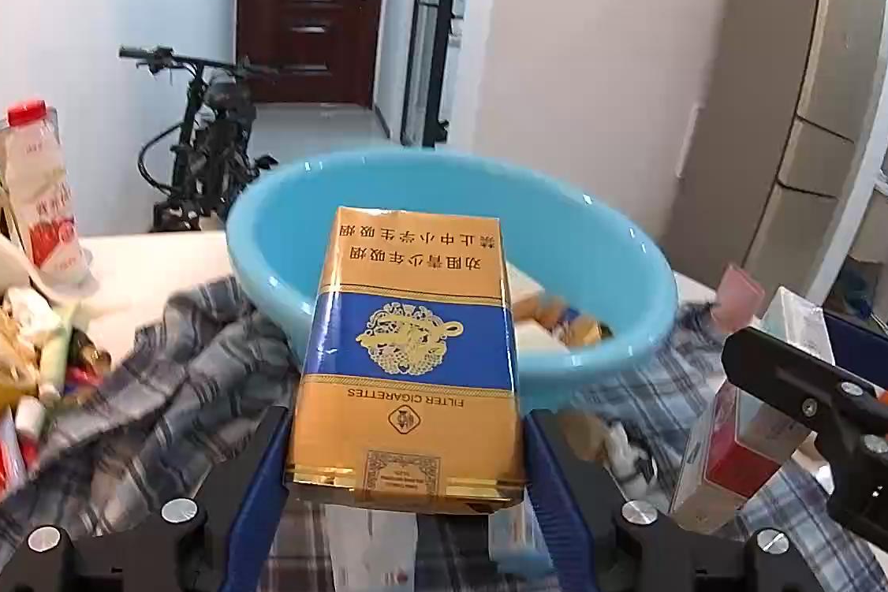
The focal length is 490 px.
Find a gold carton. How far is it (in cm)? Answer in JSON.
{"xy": [408, 418], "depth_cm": 10.7}
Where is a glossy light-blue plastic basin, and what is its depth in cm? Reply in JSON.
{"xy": [587, 255], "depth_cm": 38.3}
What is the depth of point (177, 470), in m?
0.25
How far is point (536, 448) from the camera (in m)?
0.10
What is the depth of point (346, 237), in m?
0.14
